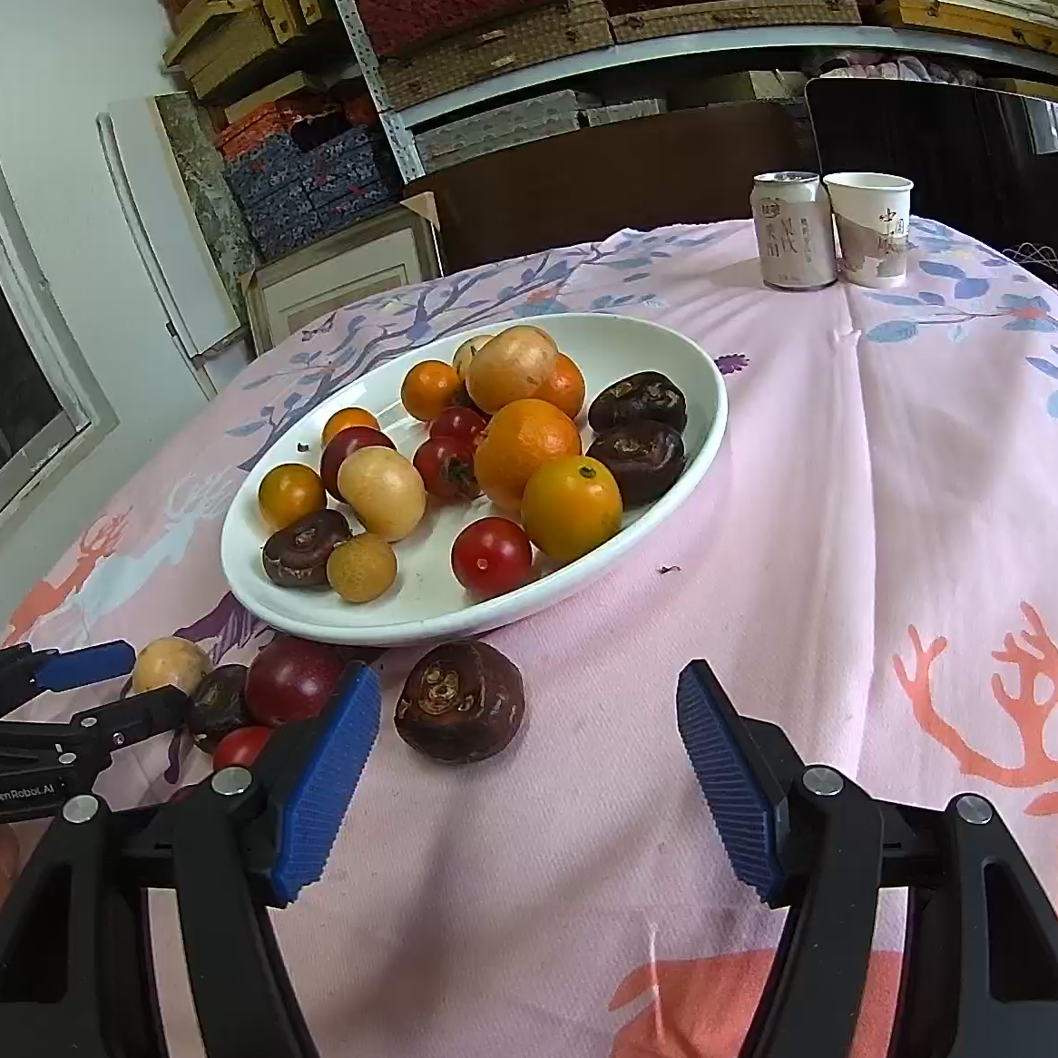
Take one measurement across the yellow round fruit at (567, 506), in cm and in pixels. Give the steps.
Physical span ≈ 3.6 cm
Opposite edges: (526, 531), (614, 479)
Apparent span = √((614 − 526)² + (531 − 479)²) = 102 px
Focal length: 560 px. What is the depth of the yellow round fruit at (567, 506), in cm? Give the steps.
Distance = focal length × physical span ÷ apparent span = 560 × 3.6 ÷ 102 = 19.8 cm
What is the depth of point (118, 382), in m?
1.112
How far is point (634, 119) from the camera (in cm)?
92.3
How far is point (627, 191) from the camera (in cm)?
102.4
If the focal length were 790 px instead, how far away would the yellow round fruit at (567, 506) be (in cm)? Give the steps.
Distance = focal length × physical span ÷ apparent span = 790 × 3.6 ÷ 102 = 27.9 cm
